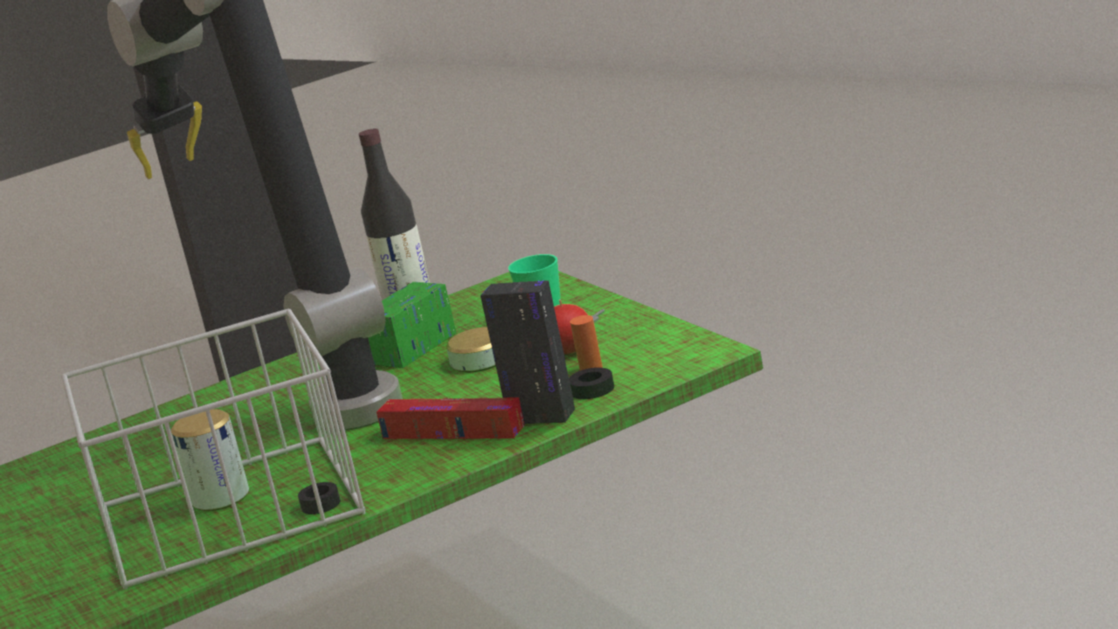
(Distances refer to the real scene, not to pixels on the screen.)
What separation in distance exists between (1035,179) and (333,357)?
2757mm

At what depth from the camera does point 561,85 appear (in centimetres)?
670.4

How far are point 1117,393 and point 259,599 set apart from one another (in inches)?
64.63

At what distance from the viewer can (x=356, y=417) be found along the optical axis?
8.651 ft

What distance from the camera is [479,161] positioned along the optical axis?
6.030 m

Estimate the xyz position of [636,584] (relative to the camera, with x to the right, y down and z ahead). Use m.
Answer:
(0.132, 0.463, 3.404)

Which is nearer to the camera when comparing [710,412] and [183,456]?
[183,456]

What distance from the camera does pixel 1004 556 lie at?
128.30 inches

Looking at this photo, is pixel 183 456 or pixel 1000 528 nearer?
pixel 183 456

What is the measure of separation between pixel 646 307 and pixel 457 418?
0.436 metres

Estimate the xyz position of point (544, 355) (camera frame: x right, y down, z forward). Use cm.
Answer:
(-1.8, 5.2, 250.5)

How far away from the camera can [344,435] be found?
2.360m

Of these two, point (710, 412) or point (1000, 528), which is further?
point (710, 412)

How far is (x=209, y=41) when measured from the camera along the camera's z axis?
14.120 feet

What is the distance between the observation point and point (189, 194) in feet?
14.297

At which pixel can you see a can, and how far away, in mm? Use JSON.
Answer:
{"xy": [206, 460], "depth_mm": 2460}

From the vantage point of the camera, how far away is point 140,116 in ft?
9.531

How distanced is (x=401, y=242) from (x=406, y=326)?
15.1 cm
